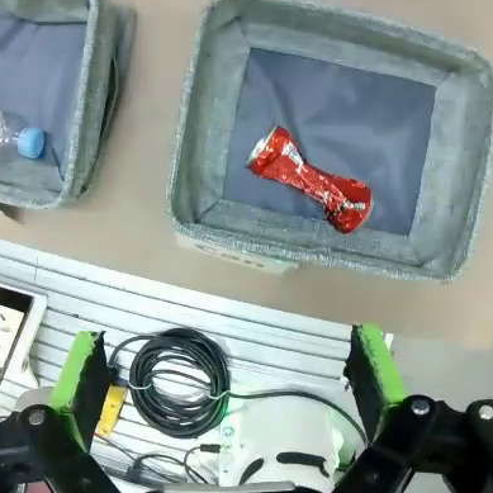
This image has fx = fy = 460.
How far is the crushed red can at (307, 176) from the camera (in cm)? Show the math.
True span ≈ 12.4 cm
Endpoints: (257, 142), (367, 218)
Span in pixels = sqrt((367 - 257)^2 + (218 - 142)^2) = 134 px
Distance from the camera = focal length * true span / span in pixels = 460 * 12.4 / 134 = 42.6 cm
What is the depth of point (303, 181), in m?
0.414
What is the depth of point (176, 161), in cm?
38.5
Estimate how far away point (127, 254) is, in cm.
48.5
